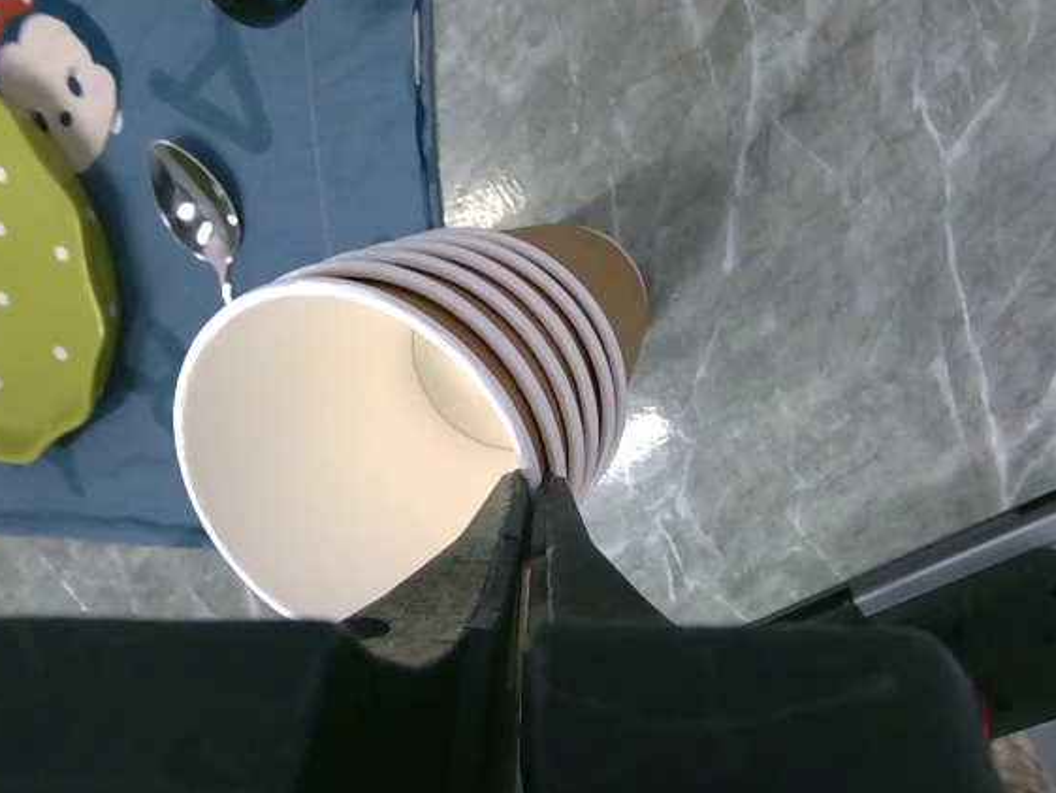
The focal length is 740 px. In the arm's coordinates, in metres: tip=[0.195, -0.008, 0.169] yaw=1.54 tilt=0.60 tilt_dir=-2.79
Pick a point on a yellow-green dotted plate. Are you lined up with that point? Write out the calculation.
Yellow-green dotted plate: at (29, 275)
Going straight down, the gripper lands at: (646, 329)
Error right in the image ≈ -0.294 m
Error up in the image ≈ 0.013 m
Image right, in the arm's axes = (cos(yaw), sin(yaw)) = (cos(1.54), sin(1.54)) = (0.031, 1.000)
Image up, in the arm's axes = (-sin(yaw), cos(yaw)) = (-1.000, 0.031)
Move = error right × image right + error up × image up = -0.294 × (0.031, 1.000) + 0.013 × (-1.000, 0.031) = (-0.022, -0.294) m
Goal = tip + move = (0.195, -0.008) + (-0.022, -0.294) = (0.173, -0.302) m
Length of the move = √((-0.022)² + (-0.294)²) = 0.295 m
Lined up (within 0.02 m)? 0.295 ≥ 0.02, so no
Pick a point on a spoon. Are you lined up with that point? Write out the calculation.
Spoon: at (196, 208)
Going straight down, the gripper lands at: (646, 329)
Error right in the image ≈ -0.189 m
Error up in the image ≈ 0.045 m
Image right, in the arm's axes = (cos(yaw), sin(yaw)) = (cos(1.54), sin(1.54)) = (0.031, 1.000)
Image up, in the arm's axes = (-sin(yaw), cos(yaw)) = (-1.000, 0.031)
Move = error right × image right + error up × image up = -0.189 × (0.031, 1.000) + 0.045 × (-1.000, 0.031) = (-0.051, -0.188) m
Goal = tip + move = (0.195, -0.008) + (-0.051, -0.188) = (0.144, -0.196) m
Length of the move = √((-0.051)² + (-0.188)²) = 0.195 m
Lined up (within 0.02 m)? 0.195 ≥ 0.02, so no
